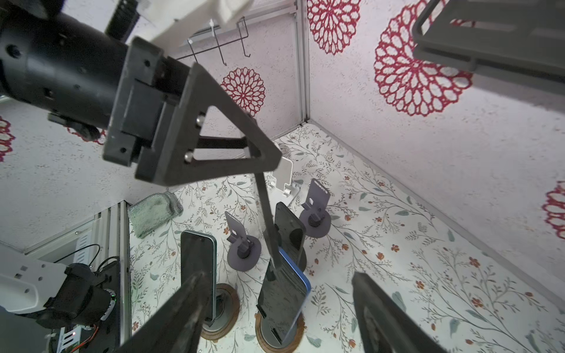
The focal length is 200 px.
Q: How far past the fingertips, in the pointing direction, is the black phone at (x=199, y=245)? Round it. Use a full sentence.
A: Along where the gripper points, the separation between its tips and the black phone at (x=199, y=245) is 18cm.
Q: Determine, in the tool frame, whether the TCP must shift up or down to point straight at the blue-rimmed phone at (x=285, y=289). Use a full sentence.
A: To aim directly at the blue-rimmed phone at (x=285, y=289), the end effector must shift, in its own frame, down.
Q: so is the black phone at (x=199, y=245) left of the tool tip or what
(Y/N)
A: Y
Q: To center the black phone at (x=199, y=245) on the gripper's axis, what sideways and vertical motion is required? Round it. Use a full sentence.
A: Aligning the claw with the black phone at (x=199, y=245) in the end effector's frame takes 14cm to the left and 17cm down.
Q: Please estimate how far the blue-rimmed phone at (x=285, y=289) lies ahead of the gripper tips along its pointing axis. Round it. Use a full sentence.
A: Only counting the approach direction, the blue-rimmed phone at (x=285, y=289) is forward of the fingertip plane by 12cm.
